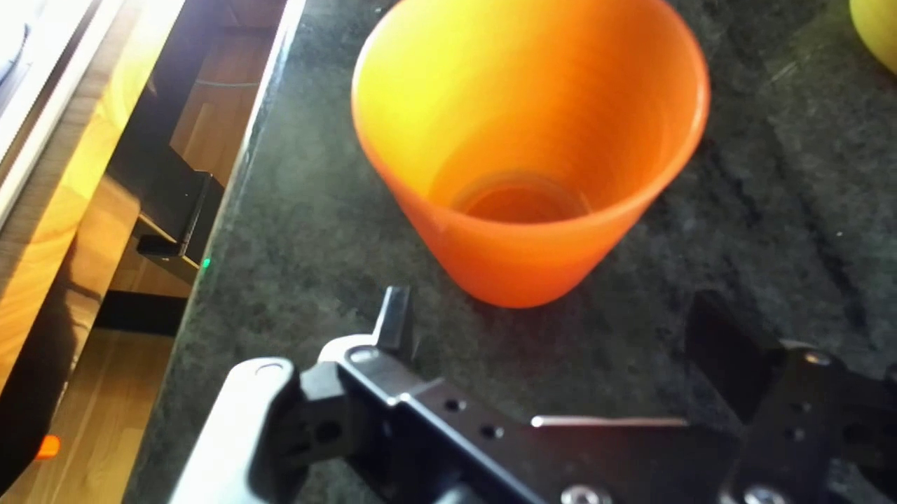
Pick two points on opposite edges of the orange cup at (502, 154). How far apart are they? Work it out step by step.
Real size: about 6.6 cm
Endpoints: (365, 154), (692, 154)
Apparent size = 692 - 365 = 327 px
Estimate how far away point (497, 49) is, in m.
0.146
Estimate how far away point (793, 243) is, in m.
0.181
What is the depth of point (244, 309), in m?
0.188
